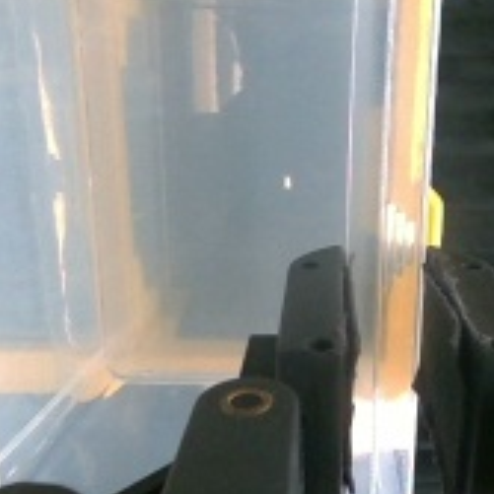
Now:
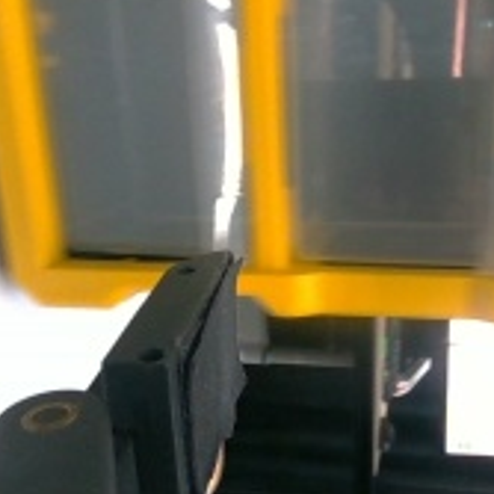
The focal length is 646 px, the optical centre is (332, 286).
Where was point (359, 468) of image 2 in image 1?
hidden
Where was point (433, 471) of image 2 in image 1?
hidden
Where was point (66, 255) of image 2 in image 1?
out of view
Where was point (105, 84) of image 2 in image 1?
out of view
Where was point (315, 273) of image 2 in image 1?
out of view
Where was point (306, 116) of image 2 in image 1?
out of view
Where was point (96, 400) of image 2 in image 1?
on the gripper
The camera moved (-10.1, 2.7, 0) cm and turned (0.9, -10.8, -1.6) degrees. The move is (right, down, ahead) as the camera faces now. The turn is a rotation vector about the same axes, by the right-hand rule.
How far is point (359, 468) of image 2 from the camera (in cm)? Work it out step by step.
In image 1: hidden, so can't triangulate
Depth ≈ 130.7 cm
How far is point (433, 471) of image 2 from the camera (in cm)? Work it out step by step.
In image 1: hidden, so can't triangulate
Depth ≈ 147.4 cm
